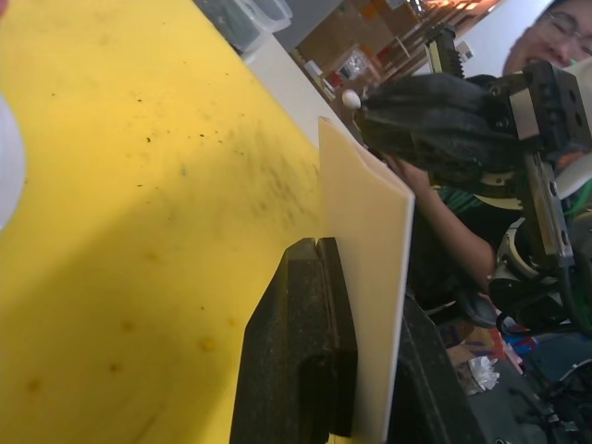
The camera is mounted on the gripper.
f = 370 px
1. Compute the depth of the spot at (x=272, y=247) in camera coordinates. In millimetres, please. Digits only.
226
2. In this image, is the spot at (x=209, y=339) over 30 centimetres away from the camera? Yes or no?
No
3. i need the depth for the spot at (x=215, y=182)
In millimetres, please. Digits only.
214
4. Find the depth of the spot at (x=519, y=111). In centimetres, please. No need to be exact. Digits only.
14
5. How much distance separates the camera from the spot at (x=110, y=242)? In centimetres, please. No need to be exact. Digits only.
14
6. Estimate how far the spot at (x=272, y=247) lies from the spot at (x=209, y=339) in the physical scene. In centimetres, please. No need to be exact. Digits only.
8
